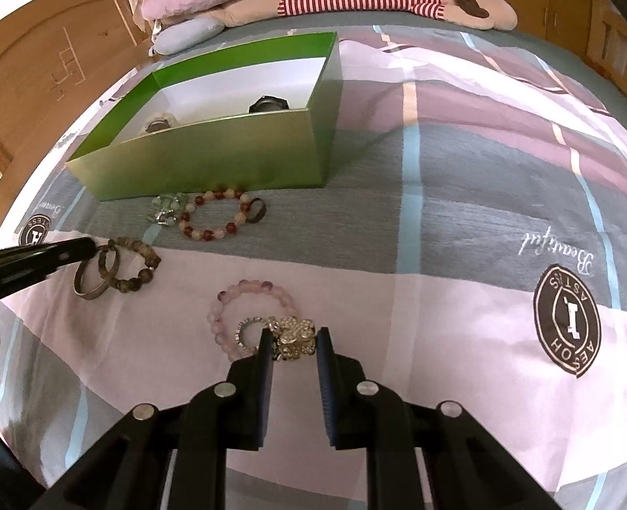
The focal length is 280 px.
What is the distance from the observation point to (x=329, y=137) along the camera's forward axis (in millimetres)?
213

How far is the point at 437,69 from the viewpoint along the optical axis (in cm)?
29.5

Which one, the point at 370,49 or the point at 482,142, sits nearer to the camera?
the point at 482,142

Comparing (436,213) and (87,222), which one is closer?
(436,213)

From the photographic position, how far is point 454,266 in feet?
0.52

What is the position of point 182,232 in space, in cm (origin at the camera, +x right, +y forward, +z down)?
(-10.6, 20.7, -1.9)

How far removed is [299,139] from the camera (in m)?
0.17

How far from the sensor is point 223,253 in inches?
7.42

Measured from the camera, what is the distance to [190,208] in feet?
0.71

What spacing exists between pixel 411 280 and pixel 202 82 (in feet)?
1.22

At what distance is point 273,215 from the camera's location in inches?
7.81

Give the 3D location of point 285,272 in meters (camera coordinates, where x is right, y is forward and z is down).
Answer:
(-0.018, 0.174, 0.011)

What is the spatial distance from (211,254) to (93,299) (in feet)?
0.42

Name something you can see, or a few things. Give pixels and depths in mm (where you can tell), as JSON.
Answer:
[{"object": "small crystal ring", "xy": [250, 332]}, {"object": "patchwork bedspread", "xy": [458, 289], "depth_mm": 152}, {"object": "rhinestone flower ring", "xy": [295, 338]}, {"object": "metal bangle", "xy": [93, 276]}]

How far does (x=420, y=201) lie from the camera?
186 mm

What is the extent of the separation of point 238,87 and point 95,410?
397 mm

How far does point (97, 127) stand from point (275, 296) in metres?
0.31
